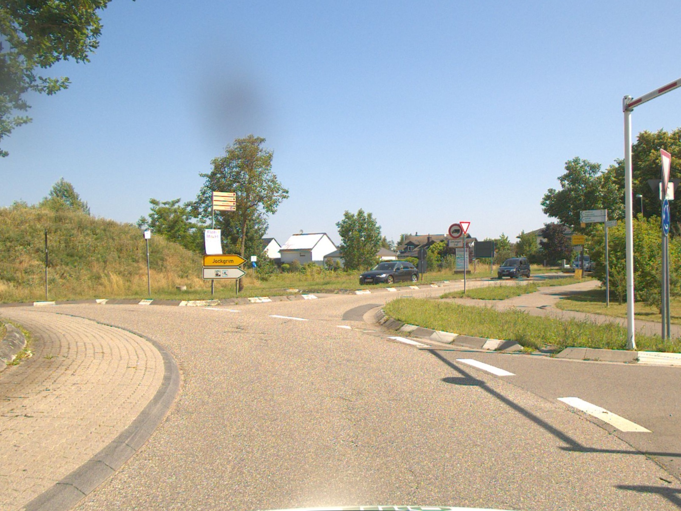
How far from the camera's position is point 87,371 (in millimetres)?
8342

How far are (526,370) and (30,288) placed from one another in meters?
29.5

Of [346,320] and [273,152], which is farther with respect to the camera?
[273,152]

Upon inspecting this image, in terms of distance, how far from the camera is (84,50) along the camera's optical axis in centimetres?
661

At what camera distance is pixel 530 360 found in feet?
34.3

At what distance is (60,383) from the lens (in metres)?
7.63

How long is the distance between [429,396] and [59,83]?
497 cm

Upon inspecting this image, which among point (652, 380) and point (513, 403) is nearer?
point (513, 403)

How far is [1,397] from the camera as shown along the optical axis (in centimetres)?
691

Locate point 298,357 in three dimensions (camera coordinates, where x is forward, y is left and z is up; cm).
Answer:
(1055, 64, -149)

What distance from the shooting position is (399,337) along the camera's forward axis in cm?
1308

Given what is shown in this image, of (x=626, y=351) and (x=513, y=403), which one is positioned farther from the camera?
(x=626, y=351)

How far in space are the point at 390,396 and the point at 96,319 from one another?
1047 cm

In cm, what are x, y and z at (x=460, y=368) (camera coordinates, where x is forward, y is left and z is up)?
(943, -165, -149)

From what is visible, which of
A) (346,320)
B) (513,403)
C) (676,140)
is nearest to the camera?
(513,403)

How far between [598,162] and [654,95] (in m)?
44.1

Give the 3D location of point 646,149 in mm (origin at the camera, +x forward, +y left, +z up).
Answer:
(55214, -24892, 8222)

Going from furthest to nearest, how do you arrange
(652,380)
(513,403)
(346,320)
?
1. (346,320)
2. (652,380)
3. (513,403)

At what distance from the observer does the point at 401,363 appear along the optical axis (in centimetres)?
980

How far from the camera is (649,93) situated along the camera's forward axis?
33.5 ft

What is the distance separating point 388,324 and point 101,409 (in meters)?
10.0

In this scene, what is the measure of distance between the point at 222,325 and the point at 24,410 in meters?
8.81

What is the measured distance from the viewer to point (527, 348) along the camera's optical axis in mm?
11432
